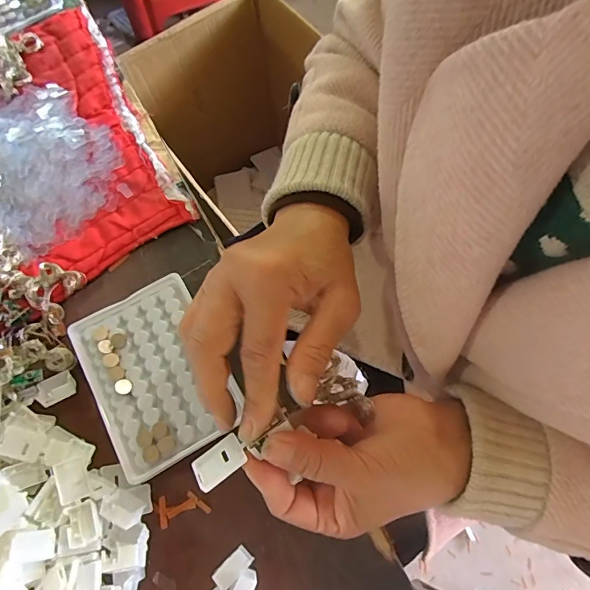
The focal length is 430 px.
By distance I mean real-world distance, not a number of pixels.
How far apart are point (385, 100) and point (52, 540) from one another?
0.34 metres

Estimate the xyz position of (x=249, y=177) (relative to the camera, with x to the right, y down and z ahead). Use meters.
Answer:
(-0.118, -0.302, 1.101)

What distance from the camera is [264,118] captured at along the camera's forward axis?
3.491 ft

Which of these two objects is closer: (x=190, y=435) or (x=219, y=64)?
(x=190, y=435)

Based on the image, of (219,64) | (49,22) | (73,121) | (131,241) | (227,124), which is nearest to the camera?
(131,241)

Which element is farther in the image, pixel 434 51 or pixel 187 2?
pixel 187 2

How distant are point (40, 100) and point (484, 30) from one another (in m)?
0.42

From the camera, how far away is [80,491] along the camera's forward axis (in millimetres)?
291

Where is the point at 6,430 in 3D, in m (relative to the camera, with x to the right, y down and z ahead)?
(-0.200, 0.094, 0.296)

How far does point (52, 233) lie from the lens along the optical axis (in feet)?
1.26

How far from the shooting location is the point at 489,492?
0.24m

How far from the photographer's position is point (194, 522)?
30.8 centimetres

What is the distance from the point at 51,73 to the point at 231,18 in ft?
1.64

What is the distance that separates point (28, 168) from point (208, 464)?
1.103 feet

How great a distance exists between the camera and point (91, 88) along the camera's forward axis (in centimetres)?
43.5

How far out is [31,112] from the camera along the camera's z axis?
0.43 meters

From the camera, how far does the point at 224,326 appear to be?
21.9 centimetres

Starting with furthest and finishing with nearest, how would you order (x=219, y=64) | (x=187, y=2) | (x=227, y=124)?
(x=187, y=2), (x=227, y=124), (x=219, y=64)

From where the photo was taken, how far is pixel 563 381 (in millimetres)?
211

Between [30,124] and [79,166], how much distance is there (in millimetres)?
72

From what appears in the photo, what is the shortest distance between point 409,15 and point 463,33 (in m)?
0.03

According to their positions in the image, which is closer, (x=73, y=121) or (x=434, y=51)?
(x=434, y=51)

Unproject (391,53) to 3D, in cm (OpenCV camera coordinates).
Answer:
(4.9, -12.3, 21.8)
